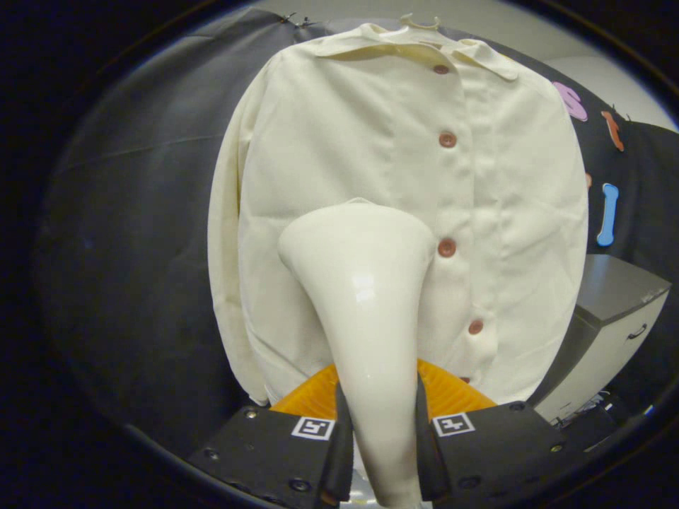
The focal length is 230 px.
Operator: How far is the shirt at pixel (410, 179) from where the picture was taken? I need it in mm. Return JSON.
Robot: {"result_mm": 167}
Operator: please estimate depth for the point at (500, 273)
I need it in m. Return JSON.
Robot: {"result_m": 0.163}
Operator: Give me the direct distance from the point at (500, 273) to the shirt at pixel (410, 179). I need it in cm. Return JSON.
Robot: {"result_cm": 11.9}
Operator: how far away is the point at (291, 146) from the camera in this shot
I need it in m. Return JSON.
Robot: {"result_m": 0.177}
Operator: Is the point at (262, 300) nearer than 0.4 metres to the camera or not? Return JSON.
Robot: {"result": true}
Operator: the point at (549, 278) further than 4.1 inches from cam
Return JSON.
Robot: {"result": true}
